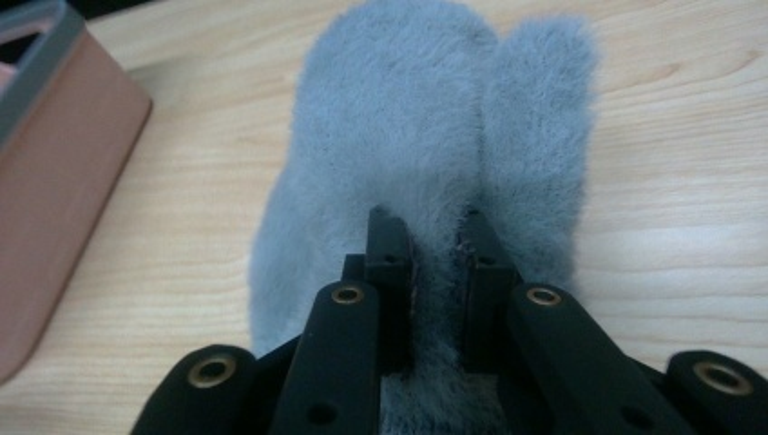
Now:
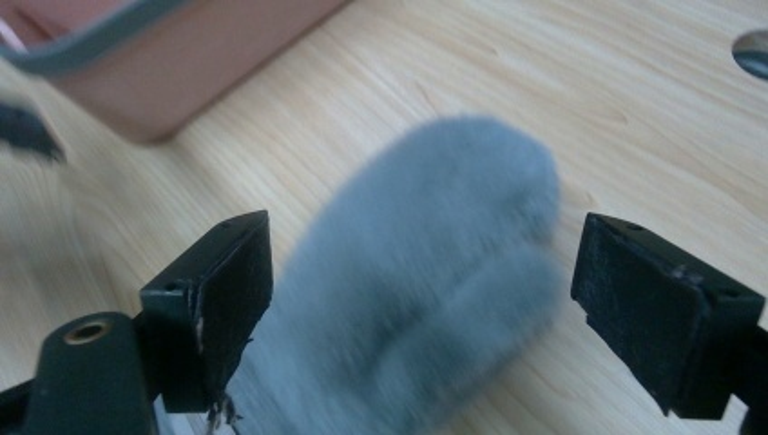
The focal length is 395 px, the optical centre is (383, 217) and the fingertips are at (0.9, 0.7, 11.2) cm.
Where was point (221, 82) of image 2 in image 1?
[62, 263]
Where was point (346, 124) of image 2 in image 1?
[203, 207]
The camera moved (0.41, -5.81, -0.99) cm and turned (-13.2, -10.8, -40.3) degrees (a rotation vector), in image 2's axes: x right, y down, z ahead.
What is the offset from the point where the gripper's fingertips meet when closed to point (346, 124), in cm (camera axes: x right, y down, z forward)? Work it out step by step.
Match in image 1: (203, 207)
Lens distortion: small
Without the rotation = (203, 207) rotated by (13.2, 10.8, 40.3) degrees = (352, 33)
Disparity in y = 33 - 124 = -91 px
Pixels from centre = 33 - 217 = -184 px
Depth = (focal length · move down - pixels from centre · move ahead) / disparity = (395 · (-5.81) - (-184) · (-0.99)) / (-91) = (-2294.95 - 182.16) / (-91) = -2477.11 / (-91) = 27.2 cm
Right of the camera = (x - centre x) · depth / focal length = (346 - 383) · 27.2 / 395 = -2.5 cm
Down from the camera = (y - centre y) · depth / focal length = (124 - 217) · 27.2 / 395 = -6.4 cm
From the fingertips = (right, down, depth) - fingertips = (-2.5, -6.4, 27.2) - (0.9, 0.7, 11.2) = (-3.4, -7.1, 16.0) cm
Would closing now pinch that exact spot? no
